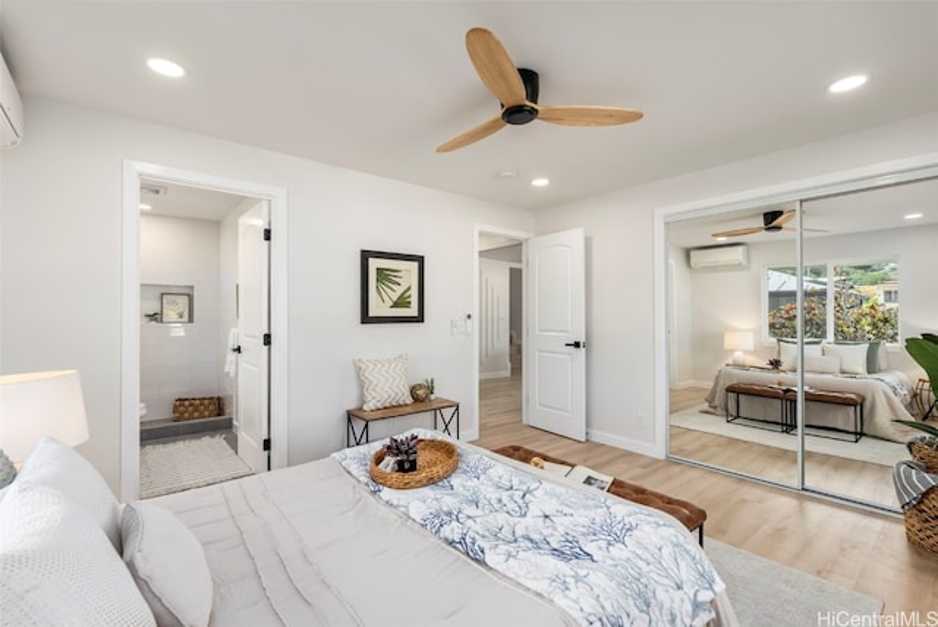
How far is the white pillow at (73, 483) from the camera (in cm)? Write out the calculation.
Edge pixels: (12, 483), (121, 548)
True span ≈ 35.2 cm
Span in the image = sqrt((121 - 12)^2 + (548 - 483)^2) = 127 px
Focal length ≈ 430 px
Depth = focal length * true span / span in the image = 430 * 35.2 / 127 = 119.2 cm
